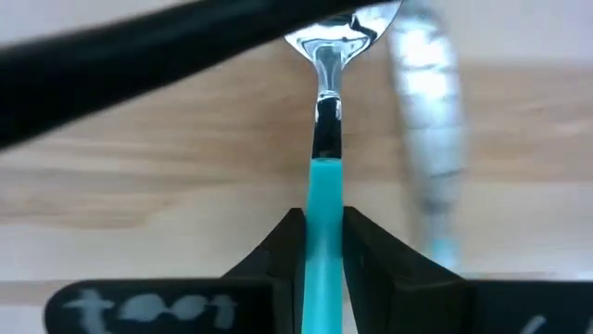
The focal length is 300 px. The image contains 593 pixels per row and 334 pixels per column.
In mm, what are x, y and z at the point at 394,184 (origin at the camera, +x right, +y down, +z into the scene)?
(38, 6, 120)

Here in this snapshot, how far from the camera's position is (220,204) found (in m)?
0.118

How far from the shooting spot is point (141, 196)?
0.115 m

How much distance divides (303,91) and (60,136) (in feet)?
0.289

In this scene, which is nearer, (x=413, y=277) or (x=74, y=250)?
(x=413, y=277)

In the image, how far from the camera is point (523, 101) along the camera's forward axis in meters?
0.112

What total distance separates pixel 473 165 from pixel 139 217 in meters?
0.134

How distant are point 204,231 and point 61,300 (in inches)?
3.42

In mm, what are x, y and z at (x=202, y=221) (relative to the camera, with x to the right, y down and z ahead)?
(-38, 20, 119)

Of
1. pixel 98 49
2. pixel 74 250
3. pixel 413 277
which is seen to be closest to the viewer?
pixel 413 277

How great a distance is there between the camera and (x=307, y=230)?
9.9cm

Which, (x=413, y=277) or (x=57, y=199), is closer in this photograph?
(x=413, y=277)

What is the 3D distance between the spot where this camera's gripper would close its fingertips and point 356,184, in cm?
2.1

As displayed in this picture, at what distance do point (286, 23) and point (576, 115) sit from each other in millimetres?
116

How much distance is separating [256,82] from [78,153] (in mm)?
70

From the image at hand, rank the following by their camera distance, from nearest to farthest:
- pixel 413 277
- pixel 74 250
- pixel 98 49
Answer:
pixel 413 277, pixel 98 49, pixel 74 250

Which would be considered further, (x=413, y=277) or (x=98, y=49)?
(x=98, y=49)

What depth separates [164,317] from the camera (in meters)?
0.036

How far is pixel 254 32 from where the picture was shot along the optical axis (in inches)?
3.92

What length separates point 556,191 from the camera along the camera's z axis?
125 millimetres

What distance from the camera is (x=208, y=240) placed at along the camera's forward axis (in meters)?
0.122

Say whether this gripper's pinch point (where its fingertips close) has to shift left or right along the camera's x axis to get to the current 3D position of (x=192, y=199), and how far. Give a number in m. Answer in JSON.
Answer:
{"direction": "left", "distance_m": 0.051}

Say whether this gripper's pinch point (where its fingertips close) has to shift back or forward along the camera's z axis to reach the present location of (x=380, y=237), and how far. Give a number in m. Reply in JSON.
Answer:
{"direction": "back", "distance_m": 0.030}

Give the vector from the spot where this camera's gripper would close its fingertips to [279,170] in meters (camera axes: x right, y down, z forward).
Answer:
(-0.018, -0.019, 0.005)

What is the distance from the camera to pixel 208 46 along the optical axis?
100 millimetres

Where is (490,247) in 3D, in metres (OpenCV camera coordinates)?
(0.085, 0.034, 0.132)

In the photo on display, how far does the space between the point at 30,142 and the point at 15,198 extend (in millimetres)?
24
